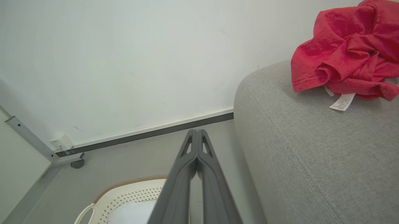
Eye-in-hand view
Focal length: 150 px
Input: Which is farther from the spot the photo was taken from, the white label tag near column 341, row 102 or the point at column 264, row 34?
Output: The point at column 264, row 34.
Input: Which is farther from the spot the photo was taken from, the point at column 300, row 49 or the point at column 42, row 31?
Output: The point at column 42, row 31.
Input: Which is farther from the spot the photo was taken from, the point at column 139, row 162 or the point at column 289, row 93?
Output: The point at column 139, row 162.
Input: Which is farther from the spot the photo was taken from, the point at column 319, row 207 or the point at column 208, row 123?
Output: The point at column 208, row 123.
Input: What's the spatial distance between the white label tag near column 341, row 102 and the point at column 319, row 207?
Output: Approximately 161mm.
